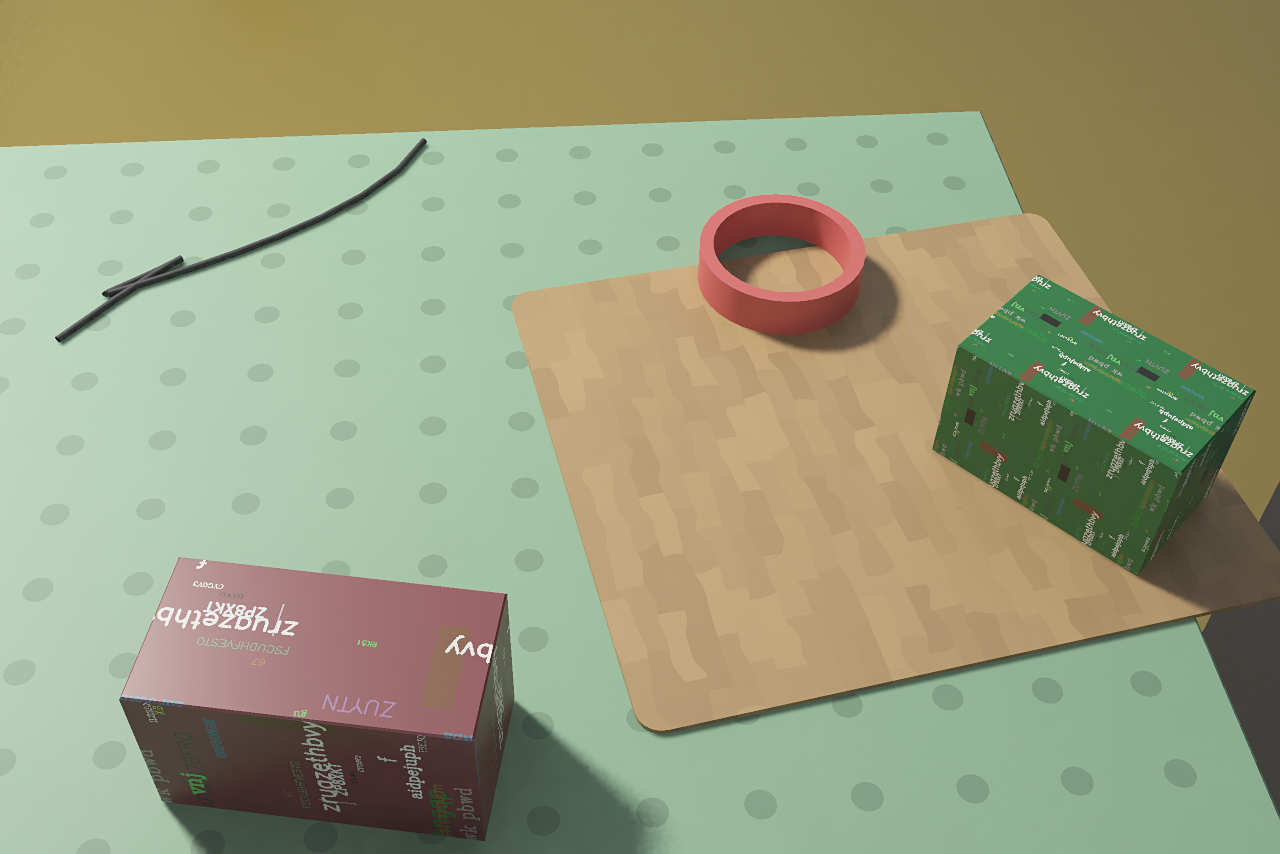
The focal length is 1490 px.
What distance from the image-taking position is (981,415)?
2.332ft

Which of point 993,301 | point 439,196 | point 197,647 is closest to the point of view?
point 197,647

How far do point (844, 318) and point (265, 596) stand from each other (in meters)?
0.367

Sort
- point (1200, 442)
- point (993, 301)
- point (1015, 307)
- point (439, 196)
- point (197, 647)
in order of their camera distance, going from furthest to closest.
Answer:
point (439, 196)
point (993, 301)
point (1015, 307)
point (1200, 442)
point (197, 647)

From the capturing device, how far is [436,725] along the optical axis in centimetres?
54.9

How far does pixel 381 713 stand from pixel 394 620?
4.2cm

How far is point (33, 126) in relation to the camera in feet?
6.759

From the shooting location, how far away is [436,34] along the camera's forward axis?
2239 millimetres

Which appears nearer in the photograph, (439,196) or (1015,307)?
(1015,307)

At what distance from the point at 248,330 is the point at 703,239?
25.1 cm

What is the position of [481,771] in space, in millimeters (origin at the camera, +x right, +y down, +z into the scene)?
(-61, 132, 572)

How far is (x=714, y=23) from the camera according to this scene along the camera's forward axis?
2278 millimetres

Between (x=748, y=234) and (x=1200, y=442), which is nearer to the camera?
(x=1200, y=442)

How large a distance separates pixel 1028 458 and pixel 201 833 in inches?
15.87

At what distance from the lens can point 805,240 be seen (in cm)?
85.9

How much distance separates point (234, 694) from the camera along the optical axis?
55.6 cm

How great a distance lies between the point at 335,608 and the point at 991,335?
328 millimetres

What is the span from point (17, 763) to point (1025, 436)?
1.530ft

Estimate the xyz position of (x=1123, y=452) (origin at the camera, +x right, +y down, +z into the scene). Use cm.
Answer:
(21.4, 1.1, 66.1)

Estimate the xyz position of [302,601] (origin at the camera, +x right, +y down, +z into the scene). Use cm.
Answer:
(-13.2, 6.9, 58.6)

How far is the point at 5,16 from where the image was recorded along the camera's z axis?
2.246 metres

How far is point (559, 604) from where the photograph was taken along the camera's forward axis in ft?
2.240
